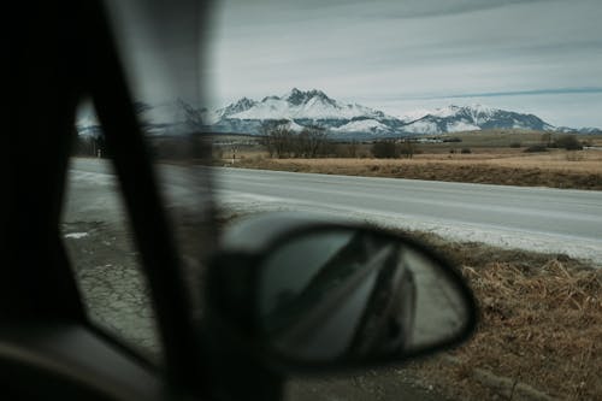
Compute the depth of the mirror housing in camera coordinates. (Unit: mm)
761

